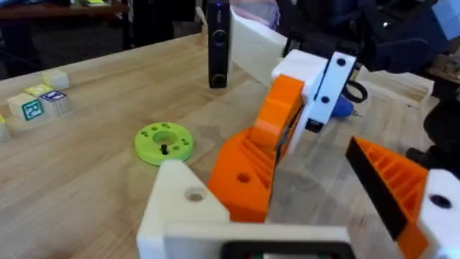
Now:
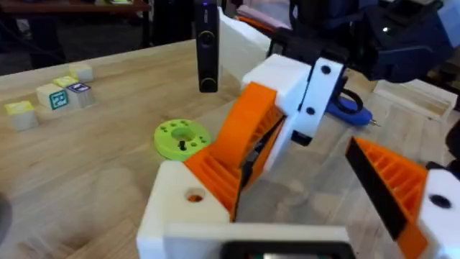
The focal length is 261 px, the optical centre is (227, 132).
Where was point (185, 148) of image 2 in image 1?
[167, 152]
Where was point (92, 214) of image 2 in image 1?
[72, 227]
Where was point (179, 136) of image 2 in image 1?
[160, 140]
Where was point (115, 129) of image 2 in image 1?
[93, 137]
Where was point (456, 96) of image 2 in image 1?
[432, 82]
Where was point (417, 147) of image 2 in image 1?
[398, 135]
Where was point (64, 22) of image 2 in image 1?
[39, 27]
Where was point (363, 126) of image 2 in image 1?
[345, 118]
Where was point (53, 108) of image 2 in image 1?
[27, 119]
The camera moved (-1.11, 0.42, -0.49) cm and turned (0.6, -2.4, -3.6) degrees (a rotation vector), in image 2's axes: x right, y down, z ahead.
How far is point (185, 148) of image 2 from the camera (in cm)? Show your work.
In image 1: (167, 152)
Lens distortion: small
With the camera's turn undone = (167, 152) rotated by (-0.6, 2.4, 3.6) degrees = (177, 151)
Shift in x = 177 - 185 = -8 px, too small to triangulate
Depth by eye ≈ 38.9 cm
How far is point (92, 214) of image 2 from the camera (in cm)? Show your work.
In image 1: (72, 227)
Lens distortion: small
With the camera's turn undone = (72, 227) rotated by (-0.6, 2.4, 3.6) degrees = (80, 218)
Shift in x = 80 - 92 = -12 px
Pixels from centre = 80 - 227 = -147 px
Depth = (focal length · move right - pixels from centre · move ahead) / shift = (261 · (-1.11) - (-147) · (-0.49)) / (-12) = (-289.71 - 72.03) / (-12) = -361.74 / (-12) = 30.1 cm
